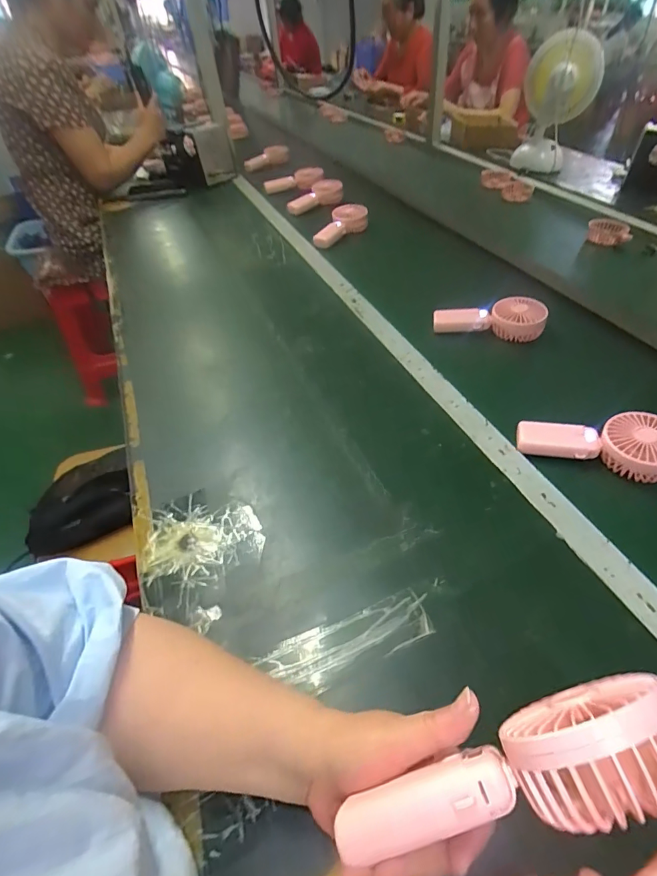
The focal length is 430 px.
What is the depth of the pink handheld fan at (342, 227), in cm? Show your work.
Edges: (313, 237), (367, 211)
True span ≈ 14.8 cm
Span in pixels = sqrt((367 - 313)^2 + (237 - 211)^2) = 60 px
Depth = focal length * true span / span in pixels = 430 * 14.8 / 60 = 106.1 cm
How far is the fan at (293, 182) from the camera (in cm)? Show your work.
Edges: (265, 192), (324, 172)
True span ≈ 18.5 cm
Span in pixels = sqrt((324 - 265)^2 + (192 - 172)^2) = 62 px
Depth = focal length * true span / span in pixels = 430 * 18.5 / 62 = 128.3 cm
